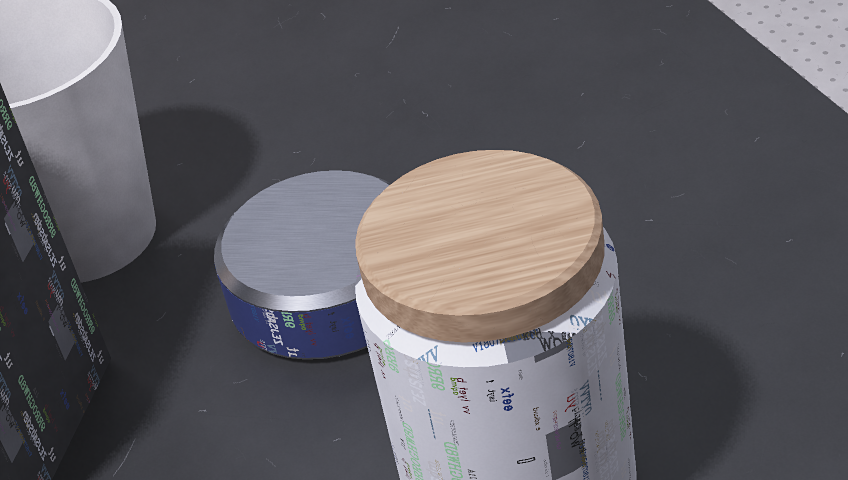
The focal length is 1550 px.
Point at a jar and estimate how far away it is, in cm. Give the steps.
Location: (496, 322)
Endpoints: (364, 332), (620, 309)
Size in pixels = sqrt((620 - 364)**2 + (332 - 309)**2) = 257 px
True size ~ 7.9 cm
Distance = focal length * true size / size in pixels = 1550 * 7.9 / 257 = 47.6 cm
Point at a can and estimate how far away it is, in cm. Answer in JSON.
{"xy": [297, 264], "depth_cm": 61.2}
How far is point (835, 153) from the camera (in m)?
0.668
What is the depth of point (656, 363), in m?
0.591
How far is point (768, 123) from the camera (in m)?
0.691
